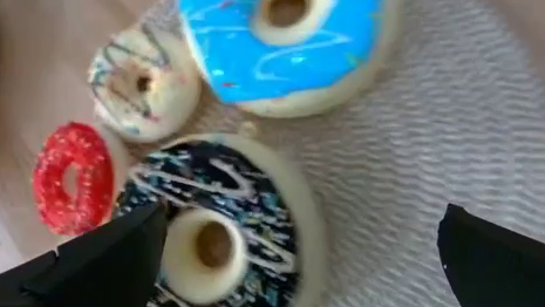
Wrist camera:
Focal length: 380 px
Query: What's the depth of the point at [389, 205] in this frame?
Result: ~5.7 in
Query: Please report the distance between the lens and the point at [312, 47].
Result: ~4.9 in
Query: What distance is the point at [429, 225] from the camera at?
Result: ~5.6 in
